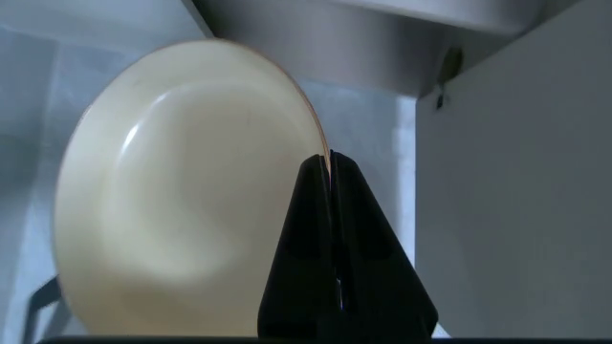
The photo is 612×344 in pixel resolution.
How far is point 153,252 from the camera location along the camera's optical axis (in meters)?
0.17

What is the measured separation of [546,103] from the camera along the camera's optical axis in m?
0.29

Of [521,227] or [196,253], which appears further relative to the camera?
[521,227]

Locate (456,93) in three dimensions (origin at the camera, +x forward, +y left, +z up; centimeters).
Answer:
(47.6, -23.2, 11.9)

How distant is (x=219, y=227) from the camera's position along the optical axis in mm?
170

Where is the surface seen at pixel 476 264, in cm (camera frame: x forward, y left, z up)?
(41.2, -22.8, -12.4)

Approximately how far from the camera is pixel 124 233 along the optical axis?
0.568 feet

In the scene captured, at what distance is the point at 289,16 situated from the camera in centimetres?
59.0

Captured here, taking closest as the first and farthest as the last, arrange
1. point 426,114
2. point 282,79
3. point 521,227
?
1. point 282,79
2. point 521,227
3. point 426,114

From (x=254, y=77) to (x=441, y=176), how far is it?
44.9 centimetres

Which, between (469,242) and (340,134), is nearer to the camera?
(469,242)

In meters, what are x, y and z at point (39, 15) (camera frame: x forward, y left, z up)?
(0.526, 0.448, 0.264)

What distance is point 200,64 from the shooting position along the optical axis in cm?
16.0

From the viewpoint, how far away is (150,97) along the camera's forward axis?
17.1 centimetres

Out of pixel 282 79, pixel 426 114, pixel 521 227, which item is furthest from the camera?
pixel 426 114

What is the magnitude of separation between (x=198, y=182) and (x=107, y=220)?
0.06 metres

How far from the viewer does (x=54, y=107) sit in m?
0.71

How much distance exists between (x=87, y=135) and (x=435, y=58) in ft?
1.92

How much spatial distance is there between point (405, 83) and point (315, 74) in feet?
0.57

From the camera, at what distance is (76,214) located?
0.17 m

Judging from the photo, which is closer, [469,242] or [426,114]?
[469,242]

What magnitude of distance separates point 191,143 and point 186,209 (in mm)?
37

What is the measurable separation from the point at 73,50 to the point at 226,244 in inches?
30.13
